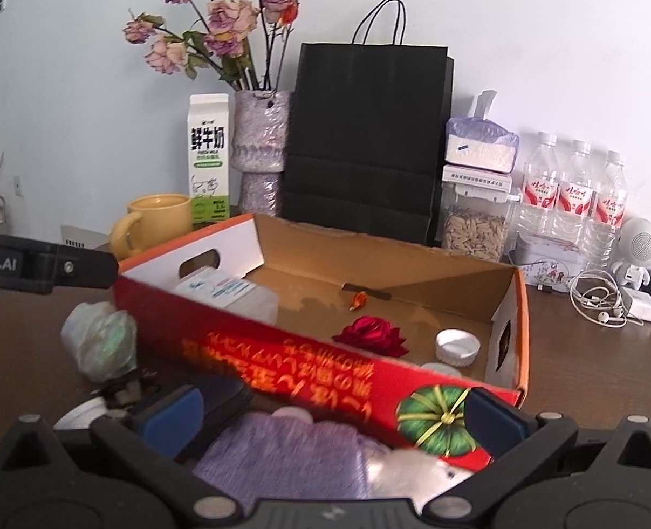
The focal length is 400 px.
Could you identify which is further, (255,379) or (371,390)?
(255,379)

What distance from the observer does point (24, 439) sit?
64mm

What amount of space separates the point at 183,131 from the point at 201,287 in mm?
666

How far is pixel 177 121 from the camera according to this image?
2.829 feet

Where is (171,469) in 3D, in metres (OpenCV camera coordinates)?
(-0.029, 0.037, 0.062)

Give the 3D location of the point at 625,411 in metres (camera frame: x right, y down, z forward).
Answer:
(0.271, 0.126, 0.268)

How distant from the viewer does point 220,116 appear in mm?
637

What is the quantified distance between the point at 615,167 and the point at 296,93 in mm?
536

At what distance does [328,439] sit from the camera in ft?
0.665

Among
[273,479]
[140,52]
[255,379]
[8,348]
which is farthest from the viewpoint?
[140,52]

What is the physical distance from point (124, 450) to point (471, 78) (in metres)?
0.696

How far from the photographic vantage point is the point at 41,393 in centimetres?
25.1

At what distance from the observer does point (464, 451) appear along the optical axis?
215 millimetres

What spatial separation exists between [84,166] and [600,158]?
1.305 meters

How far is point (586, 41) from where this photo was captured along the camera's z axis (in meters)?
0.487

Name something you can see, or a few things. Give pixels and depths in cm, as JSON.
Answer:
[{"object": "red box", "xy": [311, 352], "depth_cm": 23.7}]

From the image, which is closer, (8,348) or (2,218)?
(8,348)

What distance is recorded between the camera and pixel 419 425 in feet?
0.730
